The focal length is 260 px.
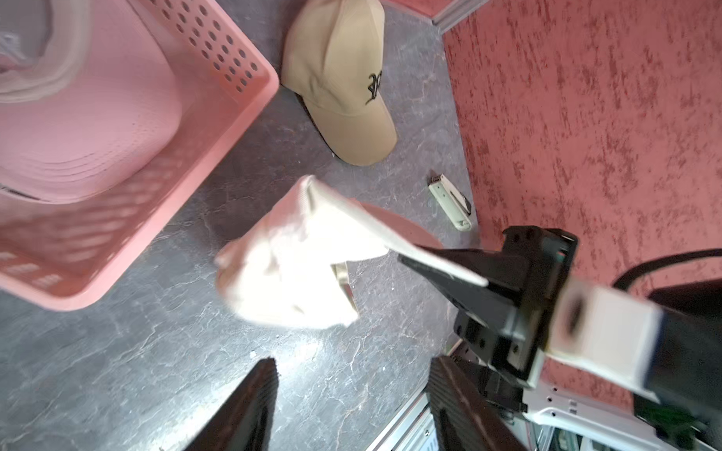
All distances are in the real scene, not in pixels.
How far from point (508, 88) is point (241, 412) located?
79.6 centimetres

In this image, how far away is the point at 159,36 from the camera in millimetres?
270

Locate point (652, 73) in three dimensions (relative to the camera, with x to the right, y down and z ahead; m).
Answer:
(0.537, -0.263, 0.496)

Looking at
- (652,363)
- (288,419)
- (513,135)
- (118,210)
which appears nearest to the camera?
(652,363)

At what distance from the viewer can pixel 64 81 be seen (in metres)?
0.203

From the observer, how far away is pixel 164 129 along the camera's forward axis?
253 mm

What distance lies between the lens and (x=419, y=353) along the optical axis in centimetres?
52.0

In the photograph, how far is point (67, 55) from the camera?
0.202 metres

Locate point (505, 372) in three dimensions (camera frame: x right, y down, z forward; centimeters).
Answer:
(9.9, 9.4, 18.5)

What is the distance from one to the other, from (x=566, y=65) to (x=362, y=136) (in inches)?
19.56

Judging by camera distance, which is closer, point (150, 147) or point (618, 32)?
point (150, 147)

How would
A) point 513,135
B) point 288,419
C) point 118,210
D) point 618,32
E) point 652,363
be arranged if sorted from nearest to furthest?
point 652,363 → point 118,210 → point 288,419 → point 618,32 → point 513,135

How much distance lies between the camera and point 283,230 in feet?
0.530

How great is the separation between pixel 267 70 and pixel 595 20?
66.1 centimetres

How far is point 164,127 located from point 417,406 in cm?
56.3

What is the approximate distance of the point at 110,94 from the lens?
0.729ft

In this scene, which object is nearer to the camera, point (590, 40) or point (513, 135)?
point (590, 40)

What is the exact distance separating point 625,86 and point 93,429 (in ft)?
2.974

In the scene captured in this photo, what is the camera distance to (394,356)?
0.474 m

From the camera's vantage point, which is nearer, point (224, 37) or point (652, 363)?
point (652, 363)

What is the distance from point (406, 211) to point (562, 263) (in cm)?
36.0

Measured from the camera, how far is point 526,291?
0.176 metres

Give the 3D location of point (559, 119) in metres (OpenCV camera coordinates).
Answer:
(0.448, -0.225, 0.603)
